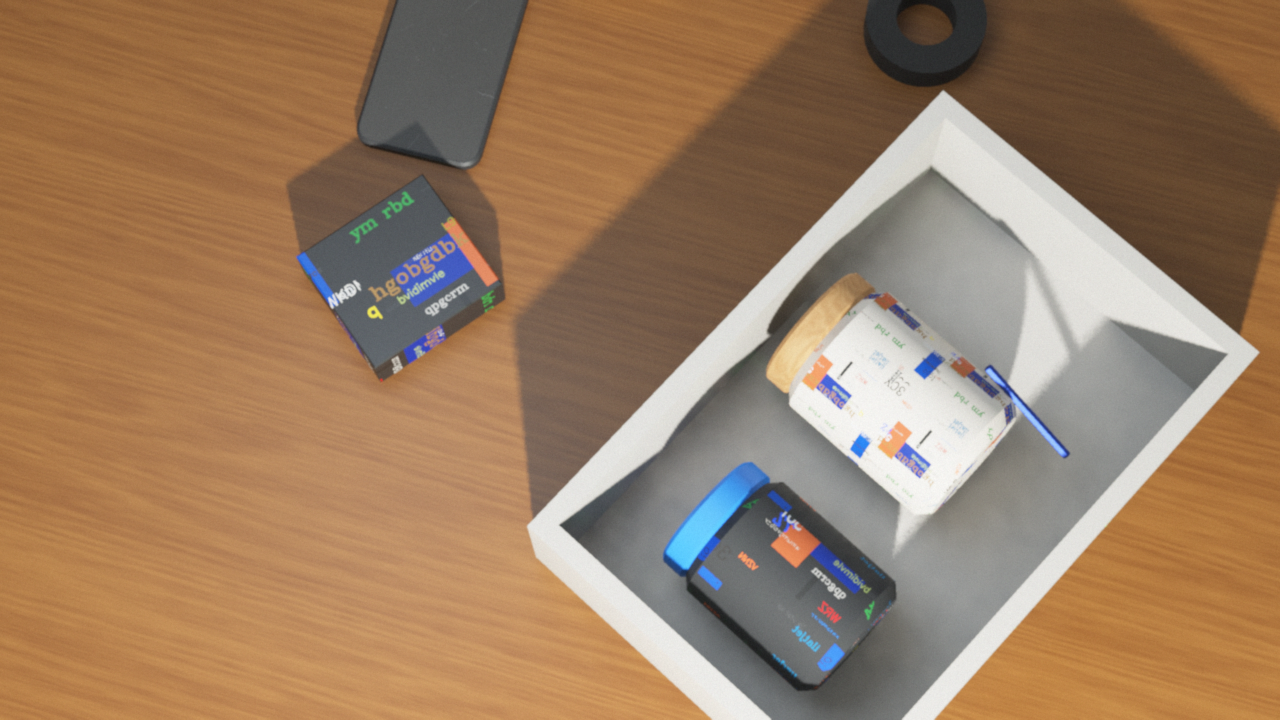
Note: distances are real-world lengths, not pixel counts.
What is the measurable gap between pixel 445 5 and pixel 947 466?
374 millimetres

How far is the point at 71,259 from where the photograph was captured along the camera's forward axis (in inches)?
48.02

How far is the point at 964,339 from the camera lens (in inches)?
47.16

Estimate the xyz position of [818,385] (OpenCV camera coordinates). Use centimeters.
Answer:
(8.6, 1.2, 112.7)

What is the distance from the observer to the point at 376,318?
3.868 ft

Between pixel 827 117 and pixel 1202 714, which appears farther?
pixel 827 117

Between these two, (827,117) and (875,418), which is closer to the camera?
(875,418)

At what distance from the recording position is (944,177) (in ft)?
3.993

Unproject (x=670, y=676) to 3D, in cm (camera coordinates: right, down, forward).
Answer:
(1.5, 15.5, 114.1)

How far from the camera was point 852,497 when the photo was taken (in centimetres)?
117.6

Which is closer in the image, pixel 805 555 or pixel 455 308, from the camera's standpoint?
pixel 805 555

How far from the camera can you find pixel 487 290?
1182 millimetres

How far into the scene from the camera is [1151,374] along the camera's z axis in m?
1.191

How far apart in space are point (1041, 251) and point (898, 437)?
0.488ft

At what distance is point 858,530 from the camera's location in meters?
1.171

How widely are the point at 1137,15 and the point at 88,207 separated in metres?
0.567

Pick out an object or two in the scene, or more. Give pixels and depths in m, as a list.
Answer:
- box (402, 277): 1.185 m

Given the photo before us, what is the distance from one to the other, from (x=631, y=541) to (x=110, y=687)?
0.882 ft
